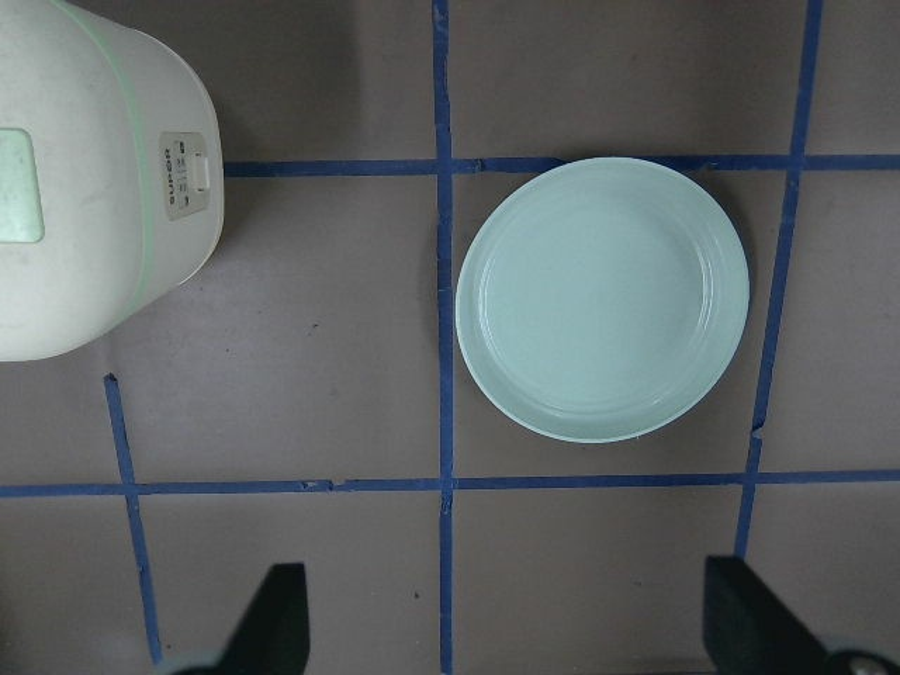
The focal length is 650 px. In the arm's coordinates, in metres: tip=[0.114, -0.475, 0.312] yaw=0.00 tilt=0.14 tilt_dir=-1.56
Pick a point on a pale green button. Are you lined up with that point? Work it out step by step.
Pale green button: at (20, 197)
Going straight down, the gripper lands at: (470, 322)
Error right in the picture ≈ -0.184 m
Error up in the picture ≈ 0.092 m
Picture right, in the arm's axes = (cos(yaw), sin(yaw)) = (cos(0.00), sin(0.00)) = (1.000, 0.000)
Picture up, in the arm's axes = (-sin(yaw), cos(yaw)) = (0.000, 1.000)
Move = error right · picture right + error up · picture up = -0.184 · (1.000, 0.000) + 0.092 · (0.000, 1.000) = (-0.184, 0.092) m
Target = tip + move = (0.114, -0.475) + (-0.184, 0.092) = (-0.070, -0.383) m
Distance to move = √((-0.184)² + 0.092²) = 0.206 m
Lined up (within 0.02 m)? 0.206 ≥ 0.02, so no
